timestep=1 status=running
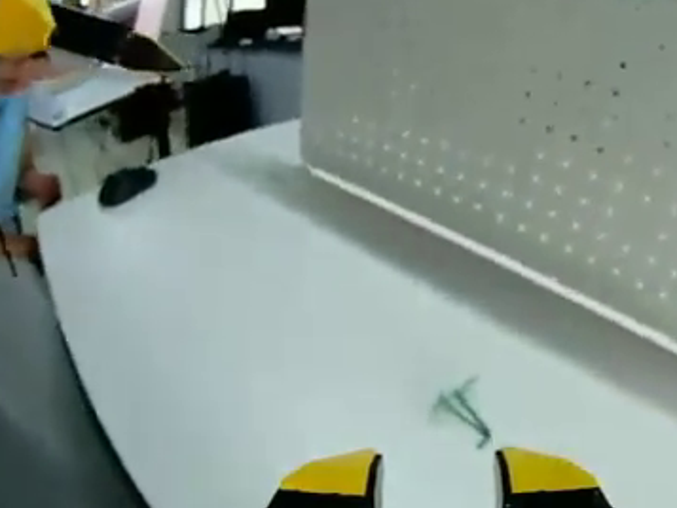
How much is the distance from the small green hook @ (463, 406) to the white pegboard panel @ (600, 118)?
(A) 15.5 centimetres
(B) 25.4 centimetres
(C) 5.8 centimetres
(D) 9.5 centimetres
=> (B) 25.4 centimetres
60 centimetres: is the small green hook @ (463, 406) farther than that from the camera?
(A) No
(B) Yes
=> (A) No
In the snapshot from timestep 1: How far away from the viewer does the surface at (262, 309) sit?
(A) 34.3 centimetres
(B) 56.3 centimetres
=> (A) 34.3 centimetres
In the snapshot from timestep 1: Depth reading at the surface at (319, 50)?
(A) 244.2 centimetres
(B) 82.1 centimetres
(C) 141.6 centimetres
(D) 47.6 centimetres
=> (D) 47.6 centimetres
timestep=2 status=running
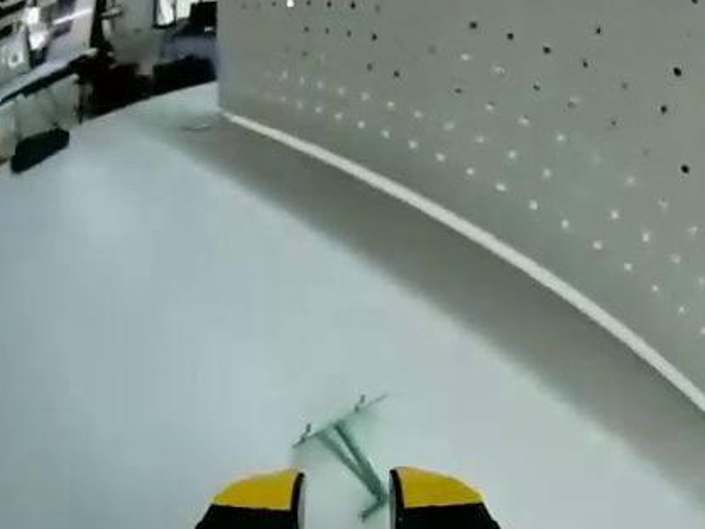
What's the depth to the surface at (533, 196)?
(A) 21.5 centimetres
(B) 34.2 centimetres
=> (A) 21.5 centimetres
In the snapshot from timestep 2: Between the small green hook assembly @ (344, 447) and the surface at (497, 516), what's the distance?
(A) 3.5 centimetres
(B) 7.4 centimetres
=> (B) 7.4 centimetres
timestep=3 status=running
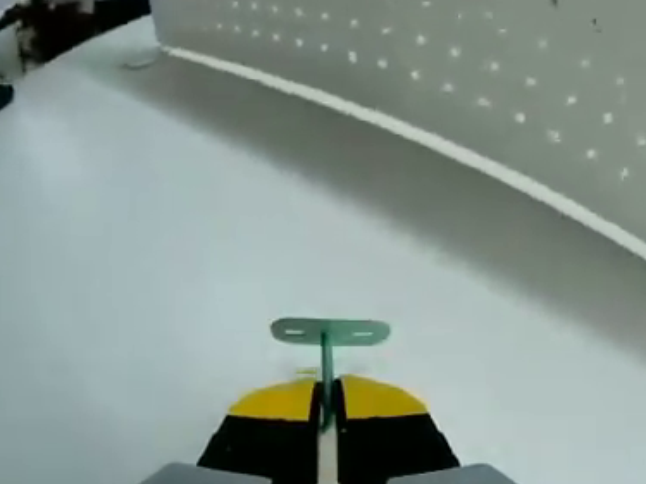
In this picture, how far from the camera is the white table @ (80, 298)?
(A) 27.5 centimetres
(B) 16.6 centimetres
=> (B) 16.6 centimetres
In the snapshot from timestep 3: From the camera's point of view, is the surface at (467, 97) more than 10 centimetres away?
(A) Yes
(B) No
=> (A) Yes
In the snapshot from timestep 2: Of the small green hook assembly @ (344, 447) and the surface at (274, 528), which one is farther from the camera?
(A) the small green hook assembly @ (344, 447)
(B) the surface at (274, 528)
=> (A) the small green hook assembly @ (344, 447)
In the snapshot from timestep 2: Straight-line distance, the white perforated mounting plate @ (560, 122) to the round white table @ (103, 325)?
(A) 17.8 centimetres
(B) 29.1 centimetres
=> (B) 29.1 centimetres
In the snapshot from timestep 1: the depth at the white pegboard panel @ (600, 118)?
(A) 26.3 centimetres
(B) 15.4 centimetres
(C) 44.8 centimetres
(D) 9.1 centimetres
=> (A) 26.3 centimetres
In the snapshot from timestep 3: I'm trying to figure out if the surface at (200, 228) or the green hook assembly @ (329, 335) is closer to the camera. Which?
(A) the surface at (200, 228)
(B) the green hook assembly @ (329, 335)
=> (B) the green hook assembly @ (329, 335)
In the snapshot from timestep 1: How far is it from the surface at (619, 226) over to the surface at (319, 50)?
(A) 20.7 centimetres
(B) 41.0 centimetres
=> (B) 41.0 centimetres
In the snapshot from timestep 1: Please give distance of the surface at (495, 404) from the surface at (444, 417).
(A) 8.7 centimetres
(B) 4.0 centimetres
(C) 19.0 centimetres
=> (B) 4.0 centimetres
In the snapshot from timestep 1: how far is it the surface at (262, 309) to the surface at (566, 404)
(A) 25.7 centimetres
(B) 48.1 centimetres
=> (A) 25.7 centimetres
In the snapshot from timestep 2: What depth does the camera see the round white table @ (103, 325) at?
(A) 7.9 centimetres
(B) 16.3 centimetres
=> (B) 16.3 centimetres
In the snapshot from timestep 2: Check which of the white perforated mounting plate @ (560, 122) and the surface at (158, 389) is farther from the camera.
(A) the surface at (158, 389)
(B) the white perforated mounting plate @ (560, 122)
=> (B) the white perforated mounting plate @ (560, 122)
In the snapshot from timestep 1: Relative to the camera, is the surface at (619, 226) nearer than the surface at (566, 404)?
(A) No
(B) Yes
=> (A) No
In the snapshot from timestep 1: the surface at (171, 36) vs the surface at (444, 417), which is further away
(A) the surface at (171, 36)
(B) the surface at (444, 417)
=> (A) the surface at (171, 36)
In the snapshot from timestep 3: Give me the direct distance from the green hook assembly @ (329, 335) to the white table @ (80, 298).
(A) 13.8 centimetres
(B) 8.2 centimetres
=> (A) 13.8 centimetres
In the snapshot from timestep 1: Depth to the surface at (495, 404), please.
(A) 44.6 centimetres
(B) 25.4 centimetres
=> (B) 25.4 centimetres
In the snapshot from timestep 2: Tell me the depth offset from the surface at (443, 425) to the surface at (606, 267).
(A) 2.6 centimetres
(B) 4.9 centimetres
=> (B) 4.9 centimetres
